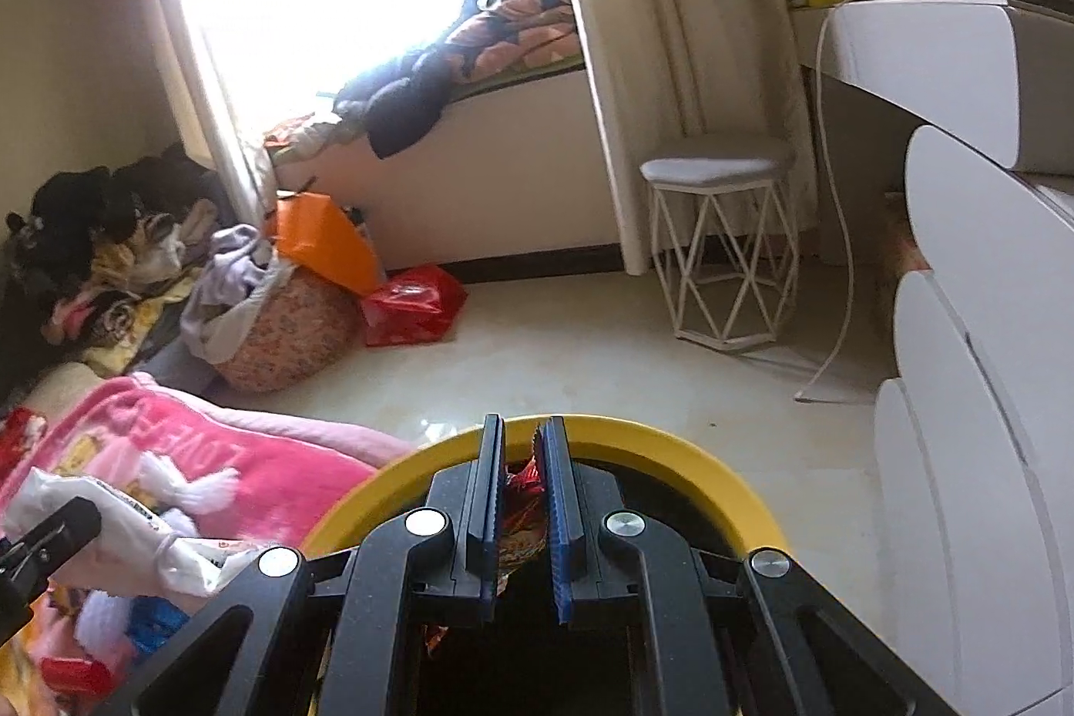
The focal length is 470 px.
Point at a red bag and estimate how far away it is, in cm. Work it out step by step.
Position in the image: (417, 304)
Edge pixels: (362, 311), (465, 300)
Span in the image = sqrt((465 - 362)**2 + (311 - 300)**2) = 104 px
True span ~ 35.0 cm
Distance = focal length * true span / span in the image = 470 * 35.0 / 104 = 158.2 cm
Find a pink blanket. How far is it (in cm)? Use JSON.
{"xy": [297, 464], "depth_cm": 34.4}
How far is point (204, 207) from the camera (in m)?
1.566
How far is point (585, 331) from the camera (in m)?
1.279
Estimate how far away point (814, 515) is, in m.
0.627
